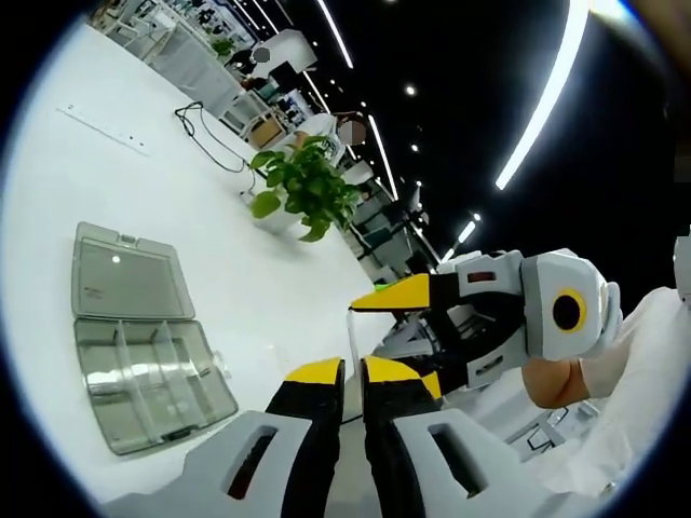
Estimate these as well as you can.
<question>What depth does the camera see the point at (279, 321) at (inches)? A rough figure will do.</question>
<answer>The depth is 17in.</answer>
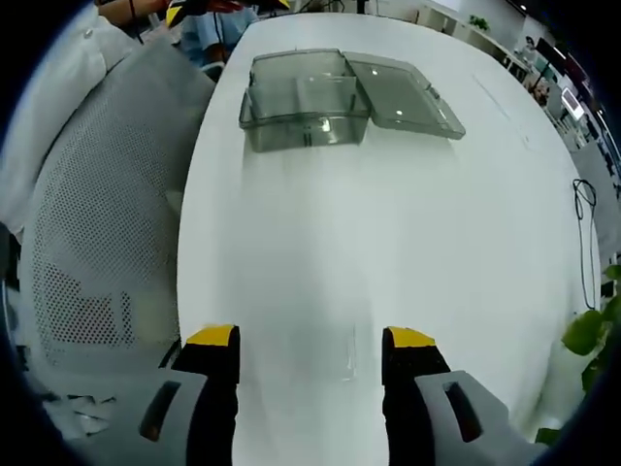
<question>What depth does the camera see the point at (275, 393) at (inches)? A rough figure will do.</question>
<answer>The depth is 5in.</answer>
